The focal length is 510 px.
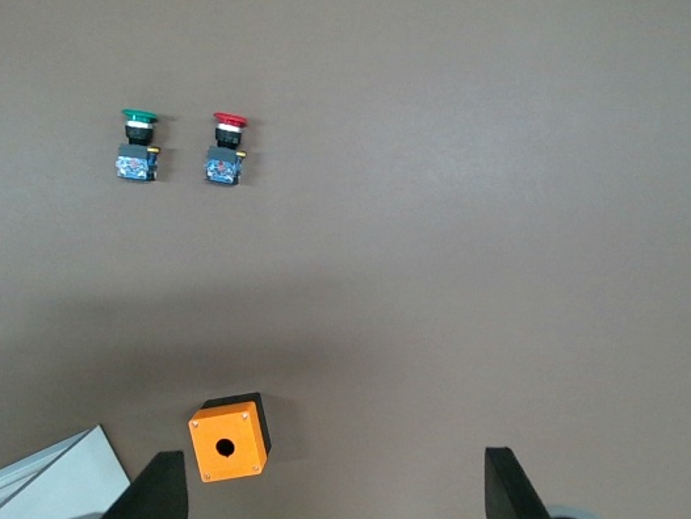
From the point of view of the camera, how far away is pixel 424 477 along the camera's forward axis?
646 millimetres

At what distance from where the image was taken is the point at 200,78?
0.61 metres

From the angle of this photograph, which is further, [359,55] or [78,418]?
[78,418]

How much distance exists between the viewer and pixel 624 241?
23.69 inches

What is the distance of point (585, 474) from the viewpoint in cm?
63.5

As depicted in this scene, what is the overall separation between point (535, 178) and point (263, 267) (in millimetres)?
345

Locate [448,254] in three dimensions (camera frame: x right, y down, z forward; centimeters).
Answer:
(12.6, -0.6, 61.4)

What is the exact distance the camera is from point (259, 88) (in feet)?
1.99

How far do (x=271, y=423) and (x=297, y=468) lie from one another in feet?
0.23

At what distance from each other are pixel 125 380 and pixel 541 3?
2.224 ft

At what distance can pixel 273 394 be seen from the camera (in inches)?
25.33

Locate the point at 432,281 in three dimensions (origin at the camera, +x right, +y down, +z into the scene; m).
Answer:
(0.107, 0.028, 0.619)

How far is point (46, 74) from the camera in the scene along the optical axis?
613mm

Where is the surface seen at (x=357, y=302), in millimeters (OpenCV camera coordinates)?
(16, 54, 626)

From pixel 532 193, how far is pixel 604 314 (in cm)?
17.7

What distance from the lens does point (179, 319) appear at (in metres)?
0.64

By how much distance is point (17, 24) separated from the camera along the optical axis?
1.995 ft

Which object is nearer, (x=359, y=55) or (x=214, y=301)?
(x=359, y=55)

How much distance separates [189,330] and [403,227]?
11.57 inches

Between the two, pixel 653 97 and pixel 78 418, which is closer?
pixel 653 97

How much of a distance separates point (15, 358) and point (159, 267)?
0.22 meters
